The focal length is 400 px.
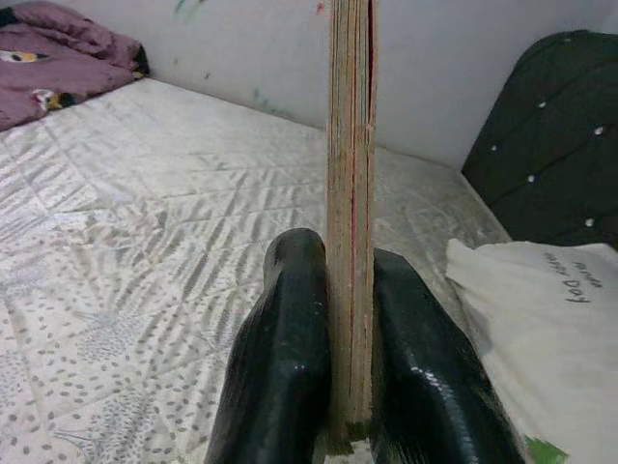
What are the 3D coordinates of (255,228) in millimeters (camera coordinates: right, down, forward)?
(-115, 0, 814)

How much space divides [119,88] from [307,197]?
0.77 metres

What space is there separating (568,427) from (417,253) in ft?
1.62

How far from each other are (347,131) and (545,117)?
1295 millimetres

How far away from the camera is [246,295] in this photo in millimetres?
642

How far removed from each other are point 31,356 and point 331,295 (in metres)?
0.53

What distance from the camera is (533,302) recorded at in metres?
0.63

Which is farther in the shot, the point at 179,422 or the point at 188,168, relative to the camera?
the point at 188,168

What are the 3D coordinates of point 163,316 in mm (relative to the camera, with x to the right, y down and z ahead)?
(-211, 126, 559)

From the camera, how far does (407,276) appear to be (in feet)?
0.23

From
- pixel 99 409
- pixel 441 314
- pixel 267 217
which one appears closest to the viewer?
pixel 441 314

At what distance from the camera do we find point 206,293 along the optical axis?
621mm

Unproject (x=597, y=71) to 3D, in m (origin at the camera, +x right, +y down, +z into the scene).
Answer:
(0.721, -0.396, 0.986)

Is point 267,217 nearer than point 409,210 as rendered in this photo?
Yes

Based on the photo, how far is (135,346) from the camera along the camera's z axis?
50.5 centimetres

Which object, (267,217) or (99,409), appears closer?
(99,409)

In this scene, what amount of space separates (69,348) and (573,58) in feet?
4.44

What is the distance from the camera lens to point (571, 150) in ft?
3.28

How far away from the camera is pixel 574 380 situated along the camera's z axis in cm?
50.6

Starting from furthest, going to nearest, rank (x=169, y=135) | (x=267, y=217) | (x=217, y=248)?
(x=169, y=135) → (x=267, y=217) → (x=217, y=248)

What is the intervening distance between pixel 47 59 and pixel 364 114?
1.50m

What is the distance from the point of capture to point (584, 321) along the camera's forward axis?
575 millimetres

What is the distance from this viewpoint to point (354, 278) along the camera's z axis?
0.220 ft
